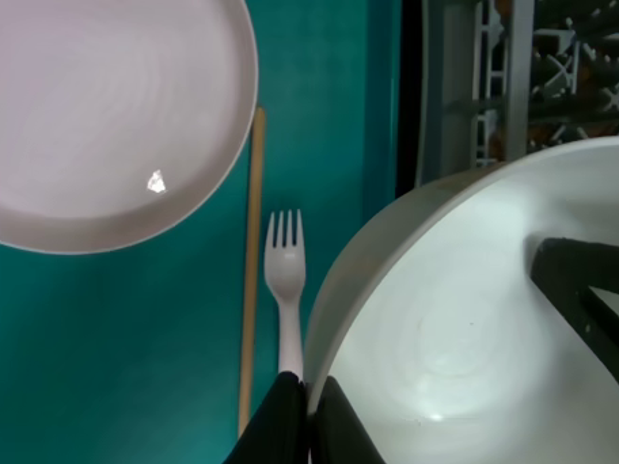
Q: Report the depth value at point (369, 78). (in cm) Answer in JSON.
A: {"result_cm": 26.5}
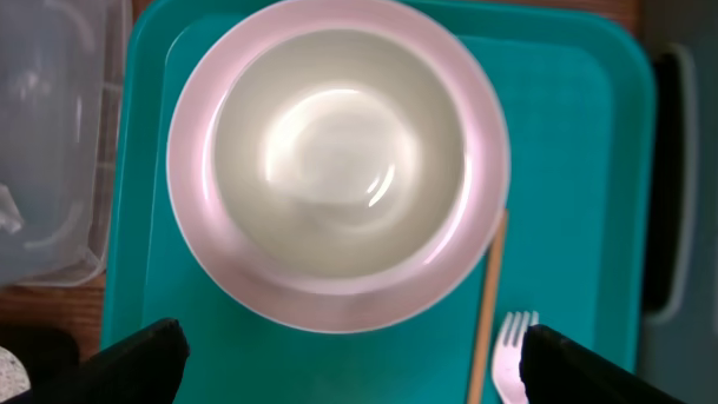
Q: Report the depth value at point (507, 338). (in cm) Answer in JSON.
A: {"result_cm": 22.4}
